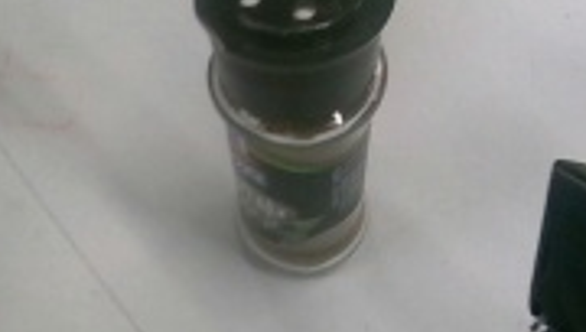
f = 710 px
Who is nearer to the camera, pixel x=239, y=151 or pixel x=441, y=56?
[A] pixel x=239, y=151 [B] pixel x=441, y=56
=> [A] pixel x=239, y=151
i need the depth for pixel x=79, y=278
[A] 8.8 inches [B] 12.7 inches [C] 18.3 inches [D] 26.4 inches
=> [A] 8.8 inches
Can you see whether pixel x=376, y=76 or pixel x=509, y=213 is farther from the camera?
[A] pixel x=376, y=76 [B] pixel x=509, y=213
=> [B] pixel x=509, y=213
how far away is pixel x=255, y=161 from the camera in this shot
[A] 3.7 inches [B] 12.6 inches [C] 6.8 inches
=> [C] 6.8 inches
